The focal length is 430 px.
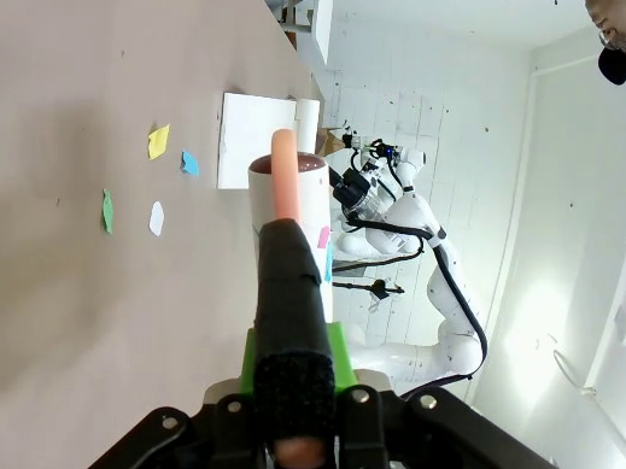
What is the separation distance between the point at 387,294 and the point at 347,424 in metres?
2.98

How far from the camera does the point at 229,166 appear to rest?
17.93 inches

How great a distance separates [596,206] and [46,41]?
3240mm

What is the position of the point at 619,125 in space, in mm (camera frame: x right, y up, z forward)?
(2060, 732, 2359)

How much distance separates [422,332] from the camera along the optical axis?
411.2 centimetres

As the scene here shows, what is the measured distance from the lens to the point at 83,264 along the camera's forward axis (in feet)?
0.71

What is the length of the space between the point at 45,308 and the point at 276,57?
60.6cm

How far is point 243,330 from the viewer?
0.72m

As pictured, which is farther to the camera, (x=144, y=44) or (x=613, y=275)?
(x=613, y=275)

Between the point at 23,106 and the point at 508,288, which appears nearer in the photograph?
the point at 23,106

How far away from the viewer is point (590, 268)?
259.4 centimetres

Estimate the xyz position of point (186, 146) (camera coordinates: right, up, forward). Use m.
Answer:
(-0.105, 0.074, 0.348)

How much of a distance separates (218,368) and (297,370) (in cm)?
51.0

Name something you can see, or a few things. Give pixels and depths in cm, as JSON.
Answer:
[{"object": "roller", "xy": [287, 188], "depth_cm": 18.9}, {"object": "scraps", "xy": [157, 141], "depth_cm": 29.0}]

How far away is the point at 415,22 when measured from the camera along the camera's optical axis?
12.438 feet

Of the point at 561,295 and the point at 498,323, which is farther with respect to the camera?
the point at 498,323

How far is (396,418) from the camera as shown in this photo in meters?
0.10

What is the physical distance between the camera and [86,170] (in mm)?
207
